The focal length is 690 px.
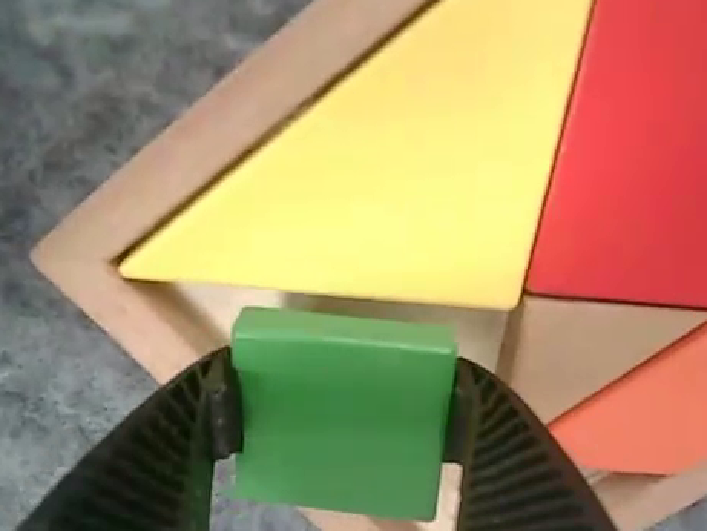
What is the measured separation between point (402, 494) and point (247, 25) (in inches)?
3.30

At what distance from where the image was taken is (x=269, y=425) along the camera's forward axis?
0.117 m

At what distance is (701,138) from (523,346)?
4.7cm

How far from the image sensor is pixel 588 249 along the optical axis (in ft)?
0.407

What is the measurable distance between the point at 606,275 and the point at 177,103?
0.081 metres

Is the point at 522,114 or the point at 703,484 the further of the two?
the point at 703,484

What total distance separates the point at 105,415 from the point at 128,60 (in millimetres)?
73

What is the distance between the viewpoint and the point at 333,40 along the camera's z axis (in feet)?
0.353

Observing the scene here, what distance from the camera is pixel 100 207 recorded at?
116mm

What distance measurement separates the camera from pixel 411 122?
0.369ft

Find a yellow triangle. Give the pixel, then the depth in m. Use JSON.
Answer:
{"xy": [428, 175], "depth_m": 0.116}

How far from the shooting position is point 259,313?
0.383 feet

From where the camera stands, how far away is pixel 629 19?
0.356ft

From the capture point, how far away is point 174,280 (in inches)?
4.74

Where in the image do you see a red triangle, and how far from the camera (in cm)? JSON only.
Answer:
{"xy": [674, 131], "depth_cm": 11.7}

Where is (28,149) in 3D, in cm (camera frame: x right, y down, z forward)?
(-5.7, -2.0, 12.0)

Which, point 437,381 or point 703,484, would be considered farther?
point 703,484

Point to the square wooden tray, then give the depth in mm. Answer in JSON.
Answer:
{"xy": [103, 230], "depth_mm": 118}

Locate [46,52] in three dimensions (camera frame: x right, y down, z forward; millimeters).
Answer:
(-51, -35, 114)
